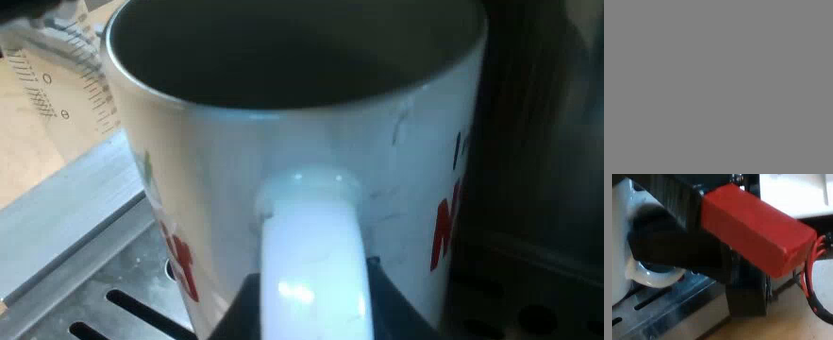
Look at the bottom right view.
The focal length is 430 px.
whether the red-ended holder at (x=743, y=222) is farther from the viewer than point (x=795, y=305)
No.
How far off is point (x=718, y=334) from point (x=727, y=266)? (in cm) Tell me briefly.
13.4 centimetres
is point (x=678, y=313) more distant from the lens than point (x=804, y=178)
Yes.
